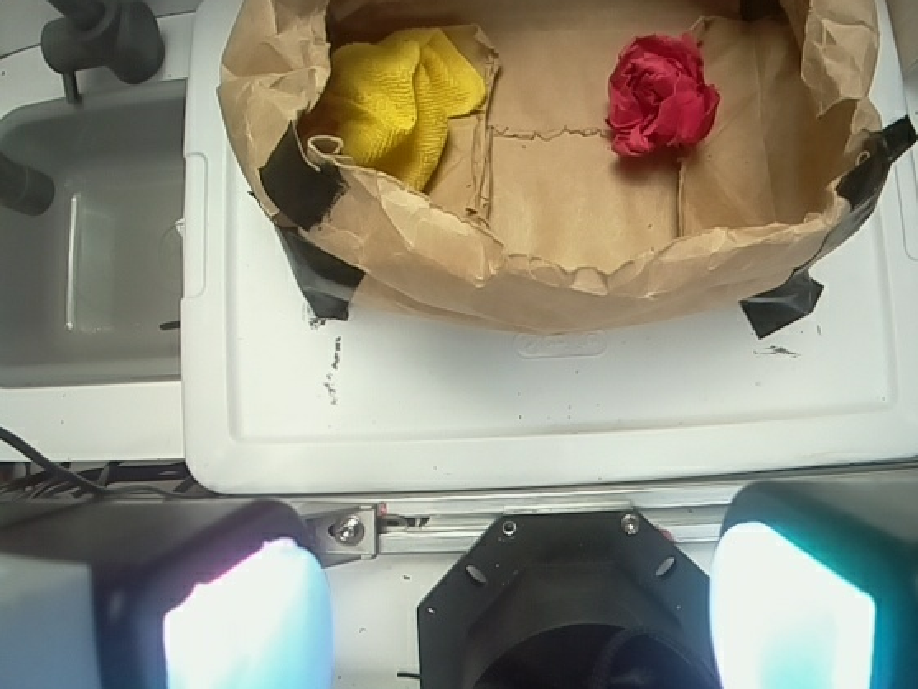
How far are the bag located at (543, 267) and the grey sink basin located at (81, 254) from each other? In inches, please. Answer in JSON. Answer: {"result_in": 12.6}
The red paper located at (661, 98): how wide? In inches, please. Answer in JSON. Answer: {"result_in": 1.9}
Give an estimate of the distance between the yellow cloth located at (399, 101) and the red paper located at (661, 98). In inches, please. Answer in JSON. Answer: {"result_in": 4.9}
